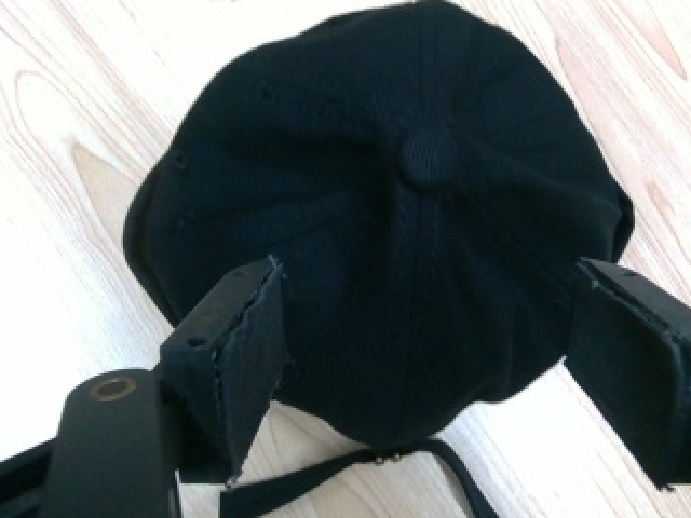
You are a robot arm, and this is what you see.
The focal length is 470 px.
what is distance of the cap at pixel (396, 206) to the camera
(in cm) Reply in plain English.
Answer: The distance from the camera to the cap at pixel (396, 206) is 12.7 centimeters.
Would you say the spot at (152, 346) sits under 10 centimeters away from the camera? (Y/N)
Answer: N
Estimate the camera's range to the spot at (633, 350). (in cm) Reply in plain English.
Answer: In camera coordinates, the spot at (633, 350) has a depth of 7.4 centimeters.
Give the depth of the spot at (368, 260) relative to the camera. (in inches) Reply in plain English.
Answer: The spot at (368, 260) lies at roughly 5.4 inches from the camera.
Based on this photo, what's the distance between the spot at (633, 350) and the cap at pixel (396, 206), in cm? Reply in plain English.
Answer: The direct distance between the spot at (633, 350) and the cap at pixel (396, 206) works out to 7.0 centimeters.
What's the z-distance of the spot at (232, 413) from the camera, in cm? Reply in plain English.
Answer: The estimated depth of the spot at (232, 413) from the camera is 7.3 centimeters.
